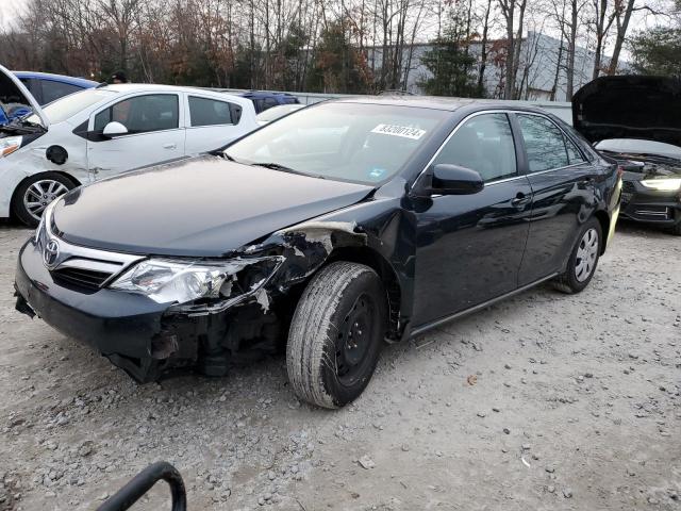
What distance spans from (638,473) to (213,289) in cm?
206

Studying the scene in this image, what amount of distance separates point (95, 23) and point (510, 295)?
125ft

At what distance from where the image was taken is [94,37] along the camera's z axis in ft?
116

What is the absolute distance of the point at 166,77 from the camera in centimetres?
3416

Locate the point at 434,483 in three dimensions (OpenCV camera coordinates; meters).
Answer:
(0.40, 0.96, 2.40)

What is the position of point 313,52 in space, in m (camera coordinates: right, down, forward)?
(-1.47, -10.95, 30.81)

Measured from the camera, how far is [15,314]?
375cm

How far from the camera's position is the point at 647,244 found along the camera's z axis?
7172mm

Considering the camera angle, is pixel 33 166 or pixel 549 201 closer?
pixel 549 201

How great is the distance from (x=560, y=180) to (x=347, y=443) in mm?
2630

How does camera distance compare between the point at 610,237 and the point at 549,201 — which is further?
the point at 610,237

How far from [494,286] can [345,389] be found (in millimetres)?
1404

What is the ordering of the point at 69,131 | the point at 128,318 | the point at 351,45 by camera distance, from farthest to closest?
1. the point at 351,45
2. the point at 69,131
3. the point at 128,318

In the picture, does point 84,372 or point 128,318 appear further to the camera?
point 84,372

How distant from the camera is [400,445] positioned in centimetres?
264

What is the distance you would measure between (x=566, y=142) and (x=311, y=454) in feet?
10.9

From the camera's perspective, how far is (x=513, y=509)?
2.28m

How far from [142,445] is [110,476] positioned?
0.21 m

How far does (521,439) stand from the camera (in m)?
2.76

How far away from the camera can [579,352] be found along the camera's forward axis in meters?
3.77

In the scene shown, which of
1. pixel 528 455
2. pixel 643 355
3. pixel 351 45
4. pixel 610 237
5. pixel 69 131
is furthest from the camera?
pixel 351 45

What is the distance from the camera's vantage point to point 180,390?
9.70ft

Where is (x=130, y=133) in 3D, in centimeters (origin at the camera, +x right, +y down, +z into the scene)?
(-238, -138, 645)
